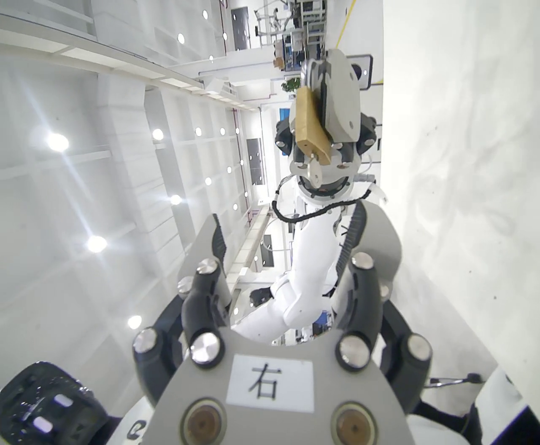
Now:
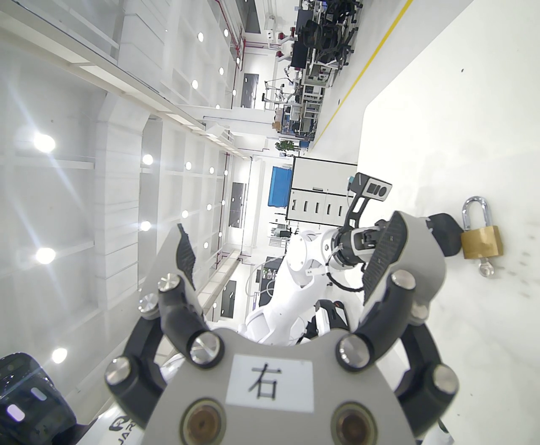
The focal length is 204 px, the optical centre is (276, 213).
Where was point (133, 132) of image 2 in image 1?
[136, 109]
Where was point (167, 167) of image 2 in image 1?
[178, 138]
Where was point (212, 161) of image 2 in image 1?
[220, 121]
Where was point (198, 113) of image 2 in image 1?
[192, 71]
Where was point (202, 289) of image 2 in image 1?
[241, 246]
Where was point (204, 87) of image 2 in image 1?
[192, 38]
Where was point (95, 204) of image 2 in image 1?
[123, 190]
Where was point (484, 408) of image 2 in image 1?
out of view
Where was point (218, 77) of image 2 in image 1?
[203, 22]
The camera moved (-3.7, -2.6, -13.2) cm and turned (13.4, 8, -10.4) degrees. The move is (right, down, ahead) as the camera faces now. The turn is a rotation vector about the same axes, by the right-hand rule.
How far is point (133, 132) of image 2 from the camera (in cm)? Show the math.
In image 1: (136, 109)
Lens distortion: too large to triangulate
Depth by eye ≈ 376.4 cm
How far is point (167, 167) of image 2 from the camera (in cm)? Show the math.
In image 1: (178, 138)
Lens distortion: small
Corrected for the turn = (178, 138) rotated by (-13.4, -8, 10.4) degrees = (160, 166)
Parallax in x = 160 − 167 = -7 px, too small to triangulate
Depth by eye ≈ 488.6 cm
